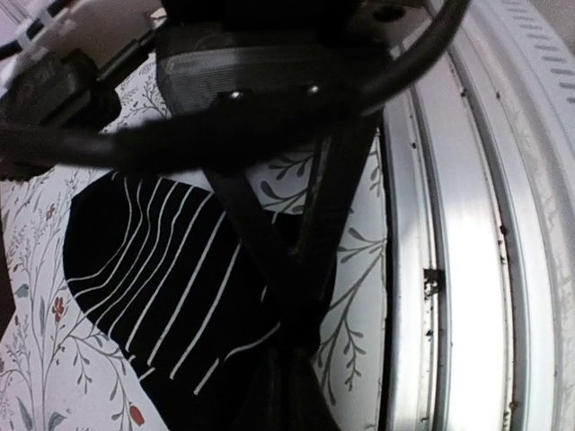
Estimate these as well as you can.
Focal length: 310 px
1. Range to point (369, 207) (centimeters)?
around 11.6 cm
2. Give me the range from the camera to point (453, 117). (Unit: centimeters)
around 12.0 cm
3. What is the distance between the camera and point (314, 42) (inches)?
around 2.8 in
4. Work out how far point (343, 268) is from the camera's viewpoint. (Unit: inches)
around 4.3 in
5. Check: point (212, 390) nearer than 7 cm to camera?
no
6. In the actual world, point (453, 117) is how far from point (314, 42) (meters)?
around 0.084 m
